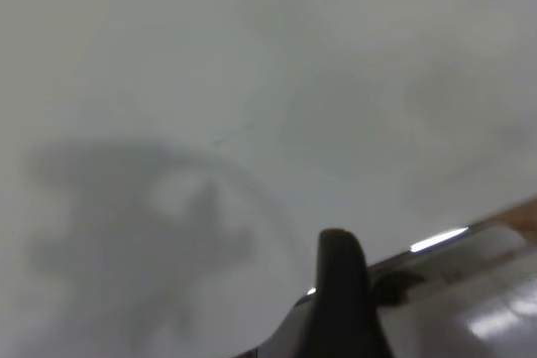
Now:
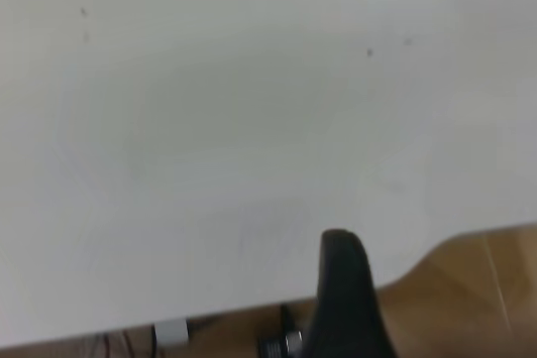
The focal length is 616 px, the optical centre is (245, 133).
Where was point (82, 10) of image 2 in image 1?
out of view
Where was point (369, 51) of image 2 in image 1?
[212, 148]
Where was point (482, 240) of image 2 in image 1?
hidden
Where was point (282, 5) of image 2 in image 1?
[121, 114]
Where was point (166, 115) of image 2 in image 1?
[28, 250]
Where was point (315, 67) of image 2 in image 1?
[165, 172]
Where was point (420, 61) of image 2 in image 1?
[258, 148]
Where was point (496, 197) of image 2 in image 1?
hidden
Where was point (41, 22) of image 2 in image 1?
out of view
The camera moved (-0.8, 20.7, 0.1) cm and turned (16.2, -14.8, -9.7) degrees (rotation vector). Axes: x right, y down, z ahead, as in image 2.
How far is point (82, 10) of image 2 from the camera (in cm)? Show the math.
In image 1: out of view, so can't triangulate
Depth by eye ≈ 46.7 cm
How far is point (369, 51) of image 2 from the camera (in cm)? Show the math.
In image 1: (212, 148)
Lens distortion: small
Without the rotation = (212, 148) rotated by (-16.2, 14.8, 9.7) degrees = (358, 338)
Shift in y = 338 − 51 = 287 px
Pixels from centre = 338 − 133 = 205 px
Depth = (focal length × move down − pixels from centre × move ahead) / shift = (616 × 20.7 − 205 × 0.1) / 287 = (12751.2 − 20.5) / 287 = 12730.7 / 287 = 44.4 cm
